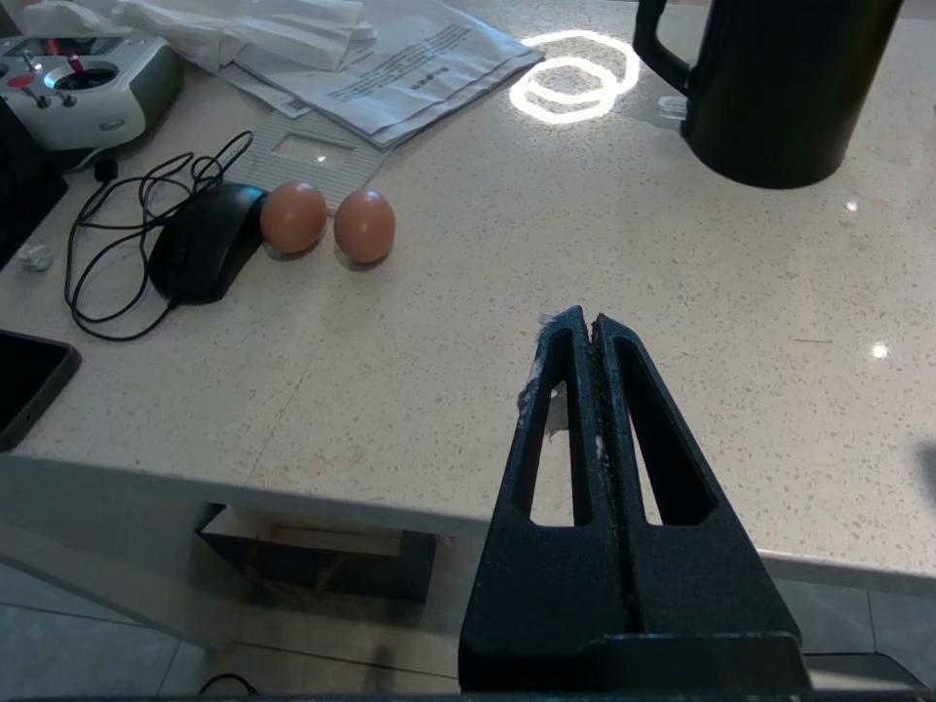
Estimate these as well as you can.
Would a 9 centimetres slot accommodate the egg located at (367, 215) widthwise?
Yes.
Can you tell how far the black kettle located at (774, 86) is from the camera? I need it in centimeters.
Approximately 45.8 centimetres.
Give me the depth of the egg located at (367, 215). I need it in centimeters.
Approximately 45.5 centimetres.
